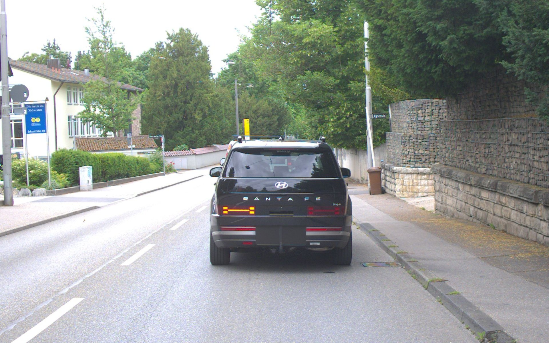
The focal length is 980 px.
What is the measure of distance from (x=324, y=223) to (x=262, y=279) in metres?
1.01

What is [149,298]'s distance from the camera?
33.5 ft

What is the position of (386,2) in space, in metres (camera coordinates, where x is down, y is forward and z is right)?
(-2.84, 16.91, 1.96)

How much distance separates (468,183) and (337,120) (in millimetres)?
24283

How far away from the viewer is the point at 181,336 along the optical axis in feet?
26.9

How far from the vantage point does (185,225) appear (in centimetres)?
2038

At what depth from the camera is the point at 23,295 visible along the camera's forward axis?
10624 millimetres

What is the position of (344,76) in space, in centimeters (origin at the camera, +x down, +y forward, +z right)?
(-409, 4418, 326)

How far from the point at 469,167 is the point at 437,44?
20.5ft

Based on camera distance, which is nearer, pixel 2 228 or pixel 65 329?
pixel 65 329

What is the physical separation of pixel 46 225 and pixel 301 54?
21714mm

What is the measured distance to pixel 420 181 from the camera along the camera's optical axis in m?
29.1

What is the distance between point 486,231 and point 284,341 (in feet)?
31.3

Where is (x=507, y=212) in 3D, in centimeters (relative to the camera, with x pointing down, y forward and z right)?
(74, 1631, 391)

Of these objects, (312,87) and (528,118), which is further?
(312,87)

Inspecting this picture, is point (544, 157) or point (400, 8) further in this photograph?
point (400, 8)

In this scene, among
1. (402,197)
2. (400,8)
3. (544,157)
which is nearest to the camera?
(544,157)

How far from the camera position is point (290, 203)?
39.3ft

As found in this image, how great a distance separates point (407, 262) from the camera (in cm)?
1326

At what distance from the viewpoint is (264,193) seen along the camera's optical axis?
474 inches

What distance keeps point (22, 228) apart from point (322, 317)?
13.6 metres

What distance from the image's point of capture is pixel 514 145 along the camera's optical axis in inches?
639

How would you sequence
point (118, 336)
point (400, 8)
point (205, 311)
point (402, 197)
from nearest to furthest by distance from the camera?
1. point (118, 336)
2. point (205, 311)
3. point (400, 8)
4. point (402, 197)
